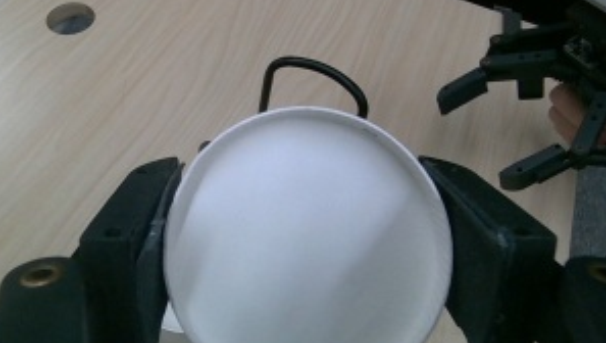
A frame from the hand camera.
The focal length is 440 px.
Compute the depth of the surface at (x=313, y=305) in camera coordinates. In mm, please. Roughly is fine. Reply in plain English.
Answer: Somewhere near 81mm.
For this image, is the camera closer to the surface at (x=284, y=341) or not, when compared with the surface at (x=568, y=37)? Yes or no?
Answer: Yes
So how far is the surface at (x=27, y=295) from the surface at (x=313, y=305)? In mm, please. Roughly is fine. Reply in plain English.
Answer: It comes to 47mm.
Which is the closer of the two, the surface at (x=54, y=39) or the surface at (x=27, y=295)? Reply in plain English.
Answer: the surface at (x=27, y=295)
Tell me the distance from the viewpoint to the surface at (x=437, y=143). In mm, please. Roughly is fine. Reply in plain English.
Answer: That's 420mm.
